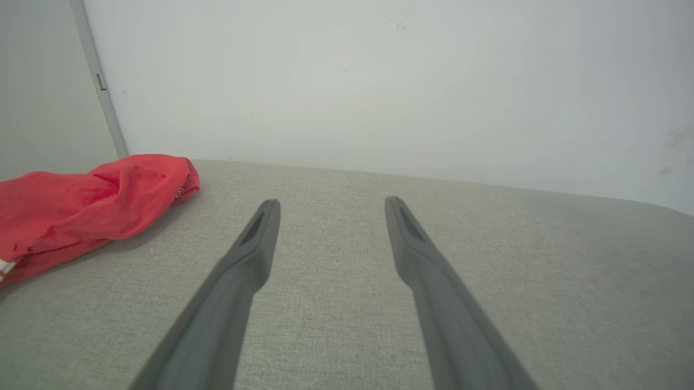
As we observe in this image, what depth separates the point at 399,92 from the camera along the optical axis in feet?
1.934

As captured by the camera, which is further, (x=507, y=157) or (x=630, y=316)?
(x=507, y=157)

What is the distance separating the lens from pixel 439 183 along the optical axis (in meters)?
0.471

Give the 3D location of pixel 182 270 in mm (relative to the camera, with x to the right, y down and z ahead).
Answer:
(-159, 80, 252)

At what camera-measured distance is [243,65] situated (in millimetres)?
574

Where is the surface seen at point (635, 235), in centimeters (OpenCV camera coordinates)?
(42.9, 7.2, 37.2)

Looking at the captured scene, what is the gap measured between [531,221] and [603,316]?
157 mm

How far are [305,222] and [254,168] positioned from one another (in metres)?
0.196

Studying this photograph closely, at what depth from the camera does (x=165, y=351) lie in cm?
5.4

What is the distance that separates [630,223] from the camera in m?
0.405

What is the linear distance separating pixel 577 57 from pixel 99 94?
106.3 cm

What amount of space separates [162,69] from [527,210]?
30.66 inches

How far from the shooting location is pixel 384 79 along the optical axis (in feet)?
1.900

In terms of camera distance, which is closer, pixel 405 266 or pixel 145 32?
pixel 405 266

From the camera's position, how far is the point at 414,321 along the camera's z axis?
0.737ft

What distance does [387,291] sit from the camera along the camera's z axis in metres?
0.247
